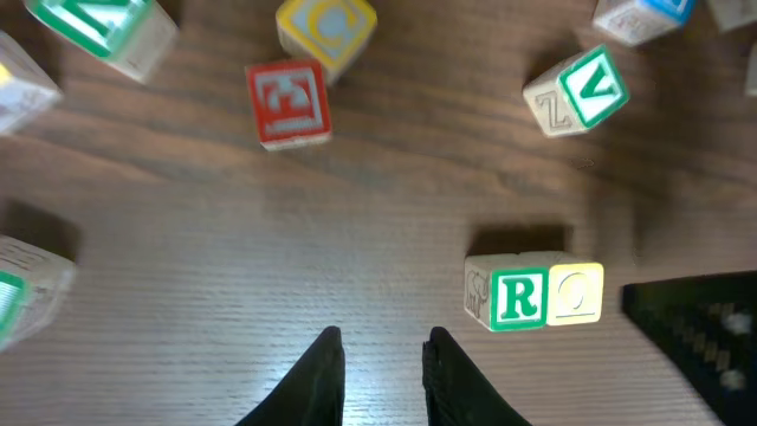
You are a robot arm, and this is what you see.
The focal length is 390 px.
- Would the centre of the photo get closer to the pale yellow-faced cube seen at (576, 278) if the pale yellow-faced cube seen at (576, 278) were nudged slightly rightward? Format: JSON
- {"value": "no"}
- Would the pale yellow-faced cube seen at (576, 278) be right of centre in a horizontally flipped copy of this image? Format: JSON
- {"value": "no"}
